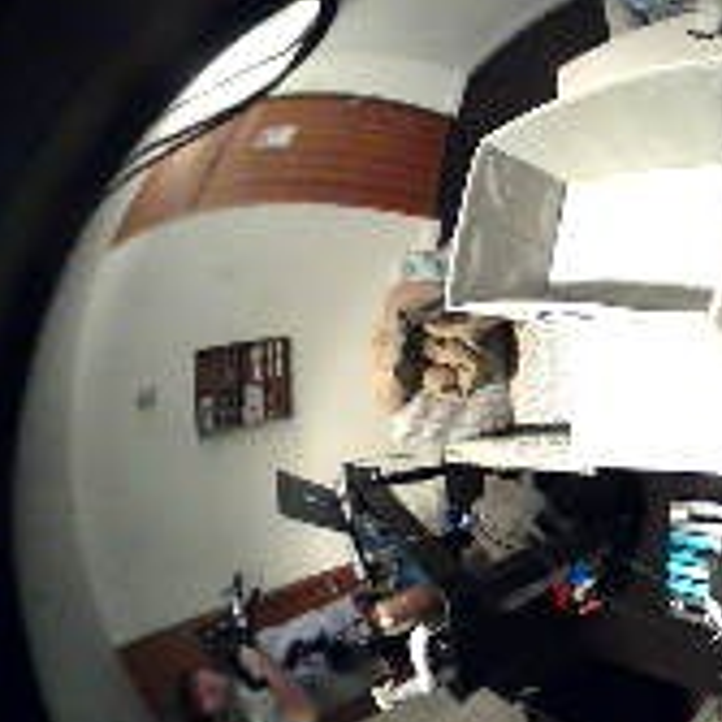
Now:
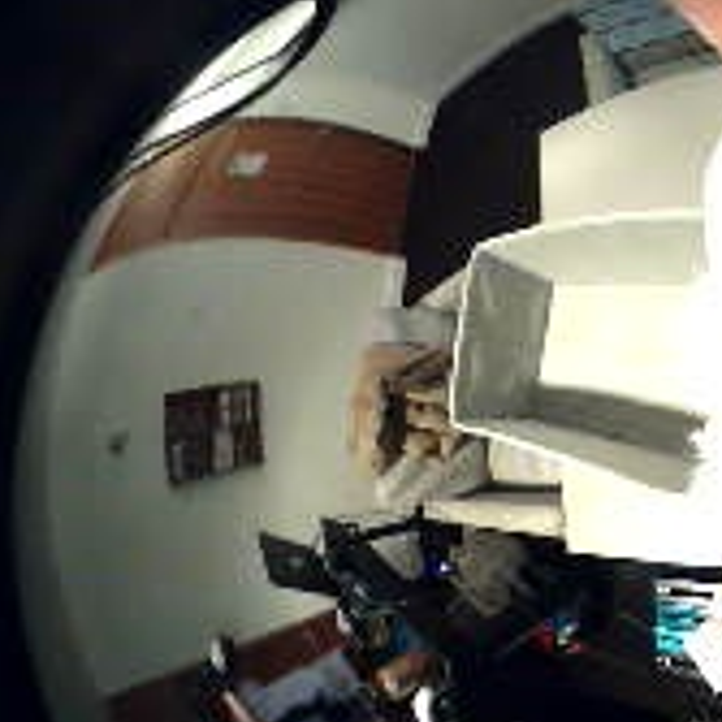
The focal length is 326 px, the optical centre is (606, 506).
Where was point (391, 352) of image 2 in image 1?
[412, 289]
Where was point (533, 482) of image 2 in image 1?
[552, 421]
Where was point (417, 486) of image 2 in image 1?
[435, 424]
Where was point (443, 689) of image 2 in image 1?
[439, 629]
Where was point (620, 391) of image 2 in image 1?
[633, 276]
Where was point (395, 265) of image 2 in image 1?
[430, 225]
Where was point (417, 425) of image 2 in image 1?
[436, 360]
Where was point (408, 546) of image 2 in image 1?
[433, 497]
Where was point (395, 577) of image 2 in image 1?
[413, 522]
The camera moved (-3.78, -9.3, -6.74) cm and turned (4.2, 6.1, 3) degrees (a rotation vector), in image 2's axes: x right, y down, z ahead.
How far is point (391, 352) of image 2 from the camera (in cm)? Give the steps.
In image 1: (412, 289)
Lens distortion: too large to triangulate
Depth by eye ≈ 81.4 cm
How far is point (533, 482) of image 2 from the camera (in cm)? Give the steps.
In image 1: (552, 421)
Lens distortion: small
Corrected for the turn = (552, 421) rotated by (-4.2, -6.1, -3) degrees = (513, 448)
Parallax in y = 448 − 482 = -34 px
Pixels from centre = 448 − 506 = -58 px
Depth = (focal length × move down − pixels from centre × move ahead) / parallax = (326 × (-9.3) − (-58) × (-6.74)) / (-34) = (-3031.8 − 390.92) / (-34) = -3422.72 / (-34) = 100.7 cm
